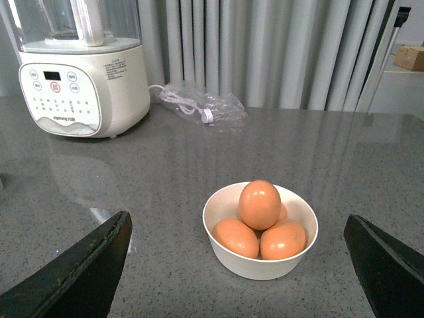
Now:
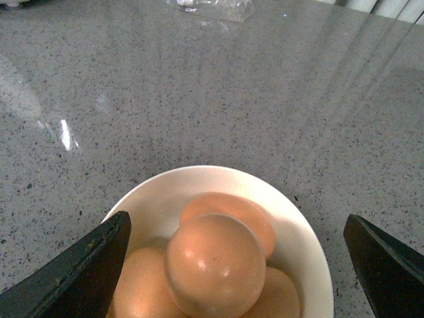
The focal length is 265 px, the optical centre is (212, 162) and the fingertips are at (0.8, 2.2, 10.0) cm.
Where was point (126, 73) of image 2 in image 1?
[185, 159]
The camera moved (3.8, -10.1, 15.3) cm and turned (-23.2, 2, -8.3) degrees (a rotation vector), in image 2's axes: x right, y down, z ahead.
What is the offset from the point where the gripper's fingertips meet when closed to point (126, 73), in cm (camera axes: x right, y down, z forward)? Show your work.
Same point in image 1: (185, 159)
Lens distortion: small
Without the rotation = (185, 159) rotated by (23.2, -2, 8.3) degrees = (182, 40)
Parallax in x = 182 - 126 = 56 px
Pixels from centre = 182 - 212 = -30 px
Depth = (focal length * move right - pixels from centre * move ahead) / parallax = (265 * 3.8 - (-30) * 15.3) / 56 = (1007 - (-459)) / 56 = 1466 / 56 = 26.2 cm
Right of the camera = (x - centre x) * depth / focal length = (126 - 212) * 26.2 / 265 = -8.5 cm
Down from the camera = (y - centre y) * depth / focal length = (73 - 162) * 26.2 / 265 = -8.8 cm
From the fingertips = (right, down, depth) - fingertips = (-8.5, -8.8, 26.2) - (0.8, 2.2, 10.0) = (-9.3, -11.0, 16.2) cm
Is that point where the fingertips would close? no
